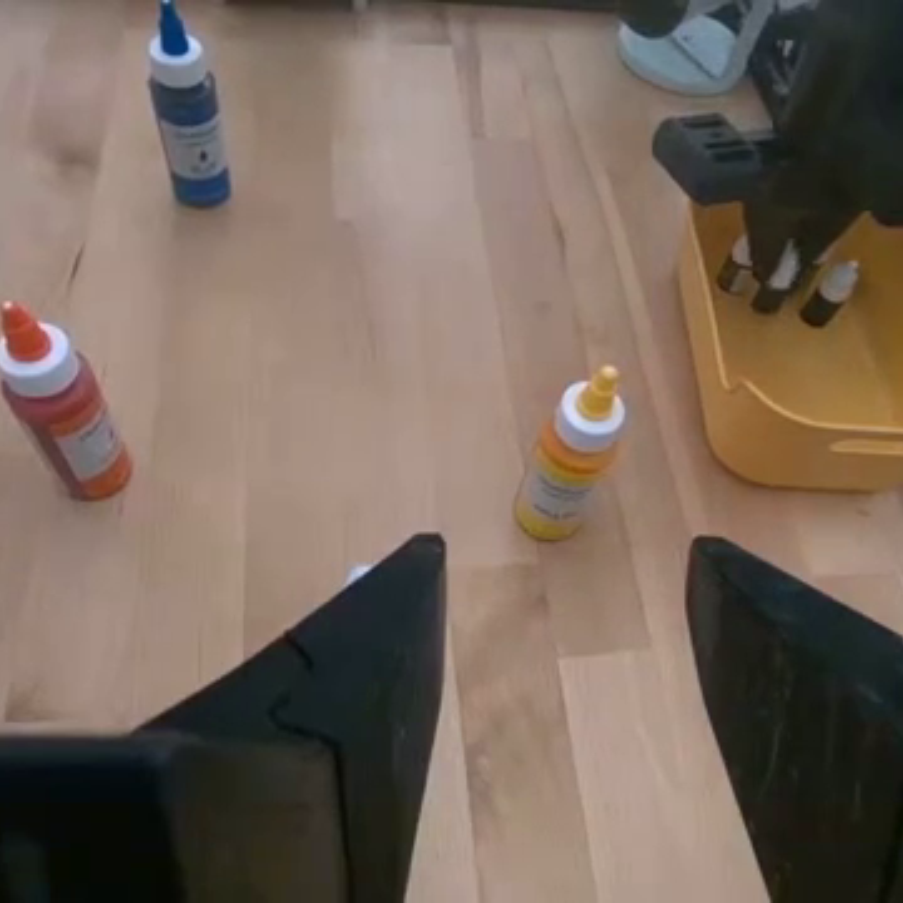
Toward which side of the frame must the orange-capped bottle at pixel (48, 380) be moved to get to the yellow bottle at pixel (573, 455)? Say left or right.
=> right
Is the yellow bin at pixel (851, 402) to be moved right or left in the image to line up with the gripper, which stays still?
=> left
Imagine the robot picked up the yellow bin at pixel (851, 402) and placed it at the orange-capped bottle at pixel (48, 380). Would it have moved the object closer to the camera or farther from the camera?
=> closer
